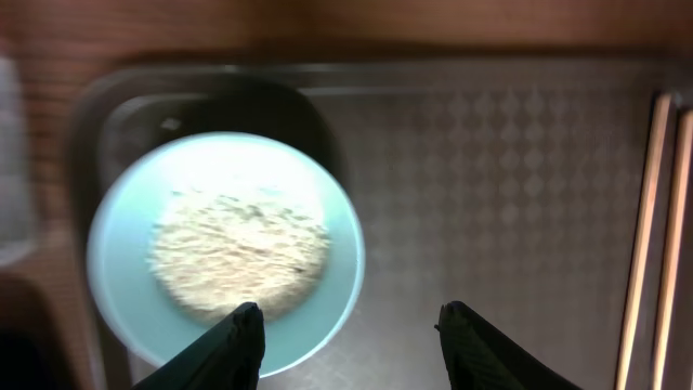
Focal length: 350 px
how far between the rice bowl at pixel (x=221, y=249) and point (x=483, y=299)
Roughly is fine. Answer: around 0.18 metres
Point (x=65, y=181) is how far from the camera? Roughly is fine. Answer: around 0.18 metres
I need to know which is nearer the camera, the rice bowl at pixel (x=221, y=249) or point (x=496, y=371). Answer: point (x=496, y=371)
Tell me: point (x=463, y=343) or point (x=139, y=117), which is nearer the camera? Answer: point (x=463, y=343)
